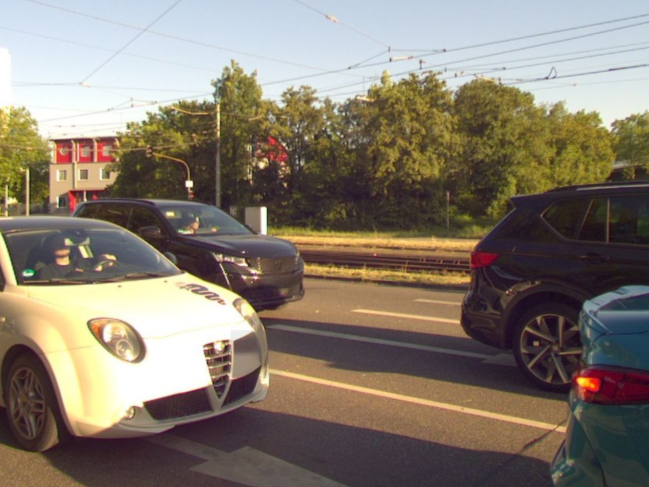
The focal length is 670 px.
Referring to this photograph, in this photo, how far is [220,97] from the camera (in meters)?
62.5

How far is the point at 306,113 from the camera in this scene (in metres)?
55.3

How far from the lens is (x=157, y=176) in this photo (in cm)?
6201

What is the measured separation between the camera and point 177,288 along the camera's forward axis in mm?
4722

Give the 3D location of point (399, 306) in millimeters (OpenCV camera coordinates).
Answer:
(1172, 958, 10741)

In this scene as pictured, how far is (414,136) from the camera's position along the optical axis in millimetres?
48484

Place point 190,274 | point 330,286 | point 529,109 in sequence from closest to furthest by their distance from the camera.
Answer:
1. point 190,274
2. point 330,286
3. point 529,109

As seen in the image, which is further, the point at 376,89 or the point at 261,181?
the point at 261,181

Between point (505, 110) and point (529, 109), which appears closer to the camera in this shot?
point (505, 110)

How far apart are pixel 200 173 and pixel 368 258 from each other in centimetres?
4772

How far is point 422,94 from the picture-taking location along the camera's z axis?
4836cm

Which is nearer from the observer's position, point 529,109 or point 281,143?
point 529,109

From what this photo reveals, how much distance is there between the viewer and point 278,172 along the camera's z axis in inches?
2328

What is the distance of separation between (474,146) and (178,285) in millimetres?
43797

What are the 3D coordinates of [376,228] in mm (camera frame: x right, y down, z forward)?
(3675, -1054, 48439)

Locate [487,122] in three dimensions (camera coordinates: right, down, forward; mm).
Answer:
(11570, -8416, 48107)

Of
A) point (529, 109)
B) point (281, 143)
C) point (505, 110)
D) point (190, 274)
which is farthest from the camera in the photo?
point (281, 143)

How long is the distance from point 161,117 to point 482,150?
35149 mm

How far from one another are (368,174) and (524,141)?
11.6m

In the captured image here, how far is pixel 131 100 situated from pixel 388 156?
23.5 meters

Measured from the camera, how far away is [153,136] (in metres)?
68.8

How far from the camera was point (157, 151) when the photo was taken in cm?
6215

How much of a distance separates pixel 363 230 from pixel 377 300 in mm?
37524
